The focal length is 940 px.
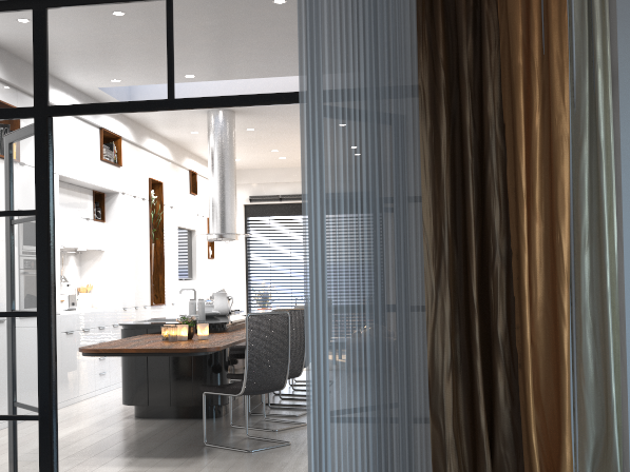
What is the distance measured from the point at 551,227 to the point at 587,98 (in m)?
0.57

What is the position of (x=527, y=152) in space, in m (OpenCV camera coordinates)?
(0.91, -0.36, 4.10)

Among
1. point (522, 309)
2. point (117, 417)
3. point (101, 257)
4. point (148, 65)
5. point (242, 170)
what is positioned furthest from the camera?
point (242, 170)

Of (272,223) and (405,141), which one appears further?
(272,223)

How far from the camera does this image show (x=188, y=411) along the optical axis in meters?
8.47

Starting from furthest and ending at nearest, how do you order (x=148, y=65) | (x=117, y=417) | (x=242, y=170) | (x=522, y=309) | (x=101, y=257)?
(x=242, y=170)
(x=101, y=257)
(x=117, y=417)
(x=148, y=65)
(x=522, y=309)

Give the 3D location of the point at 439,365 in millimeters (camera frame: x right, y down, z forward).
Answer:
(521, 544, 3964)

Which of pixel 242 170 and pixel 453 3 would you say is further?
pixel 242 170

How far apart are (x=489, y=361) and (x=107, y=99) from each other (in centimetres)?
224

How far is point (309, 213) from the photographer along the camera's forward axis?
4249 millimetres

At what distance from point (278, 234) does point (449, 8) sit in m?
13.5

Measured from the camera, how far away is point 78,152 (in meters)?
10.0

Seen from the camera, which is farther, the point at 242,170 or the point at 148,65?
the point at 242,170

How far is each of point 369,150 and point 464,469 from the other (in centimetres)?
144

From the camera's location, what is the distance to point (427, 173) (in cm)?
405

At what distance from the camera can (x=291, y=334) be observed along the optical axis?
7.92m

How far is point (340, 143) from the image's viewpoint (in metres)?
4.22

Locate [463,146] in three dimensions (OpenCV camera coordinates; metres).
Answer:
(0.63, -0.38, 4.05)

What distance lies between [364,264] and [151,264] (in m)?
8.79

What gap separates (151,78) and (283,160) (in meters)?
11.6

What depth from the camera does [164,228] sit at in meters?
13.4

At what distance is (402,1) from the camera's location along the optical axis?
4.23 meters

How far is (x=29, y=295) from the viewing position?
4.63 metres
